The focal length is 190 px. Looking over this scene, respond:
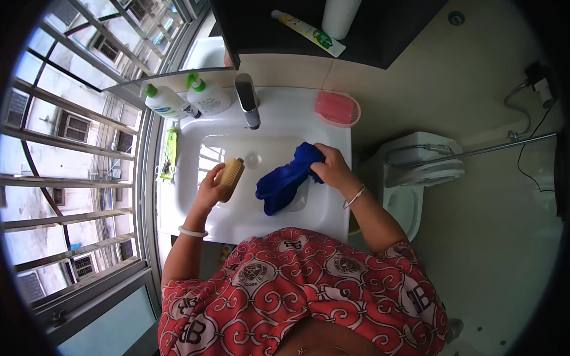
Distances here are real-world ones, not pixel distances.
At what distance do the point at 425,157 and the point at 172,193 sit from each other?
1.006 meters

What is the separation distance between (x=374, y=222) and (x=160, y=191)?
2.008 feet

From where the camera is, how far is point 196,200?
0.403 metres

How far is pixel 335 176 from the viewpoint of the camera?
1.165 ft

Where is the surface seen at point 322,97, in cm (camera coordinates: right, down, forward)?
(10.5, -22.6, 48.4)

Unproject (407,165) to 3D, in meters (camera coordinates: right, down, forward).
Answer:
(0.620, -0.060, 0.801)

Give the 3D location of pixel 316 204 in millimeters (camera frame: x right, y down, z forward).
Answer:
(94, 80, 556)

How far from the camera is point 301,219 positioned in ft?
1.809

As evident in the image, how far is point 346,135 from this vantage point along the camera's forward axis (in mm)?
518

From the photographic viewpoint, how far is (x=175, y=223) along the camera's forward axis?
0.501 metres

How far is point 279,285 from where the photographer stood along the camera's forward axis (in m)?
0.236

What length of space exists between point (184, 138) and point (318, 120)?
1.369 ft

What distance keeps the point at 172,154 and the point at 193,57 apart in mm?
364

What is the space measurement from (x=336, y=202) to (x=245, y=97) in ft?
1.216

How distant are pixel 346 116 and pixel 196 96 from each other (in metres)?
0.416

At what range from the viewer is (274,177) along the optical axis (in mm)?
524

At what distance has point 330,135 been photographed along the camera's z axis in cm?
52.4

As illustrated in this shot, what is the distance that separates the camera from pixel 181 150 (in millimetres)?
521
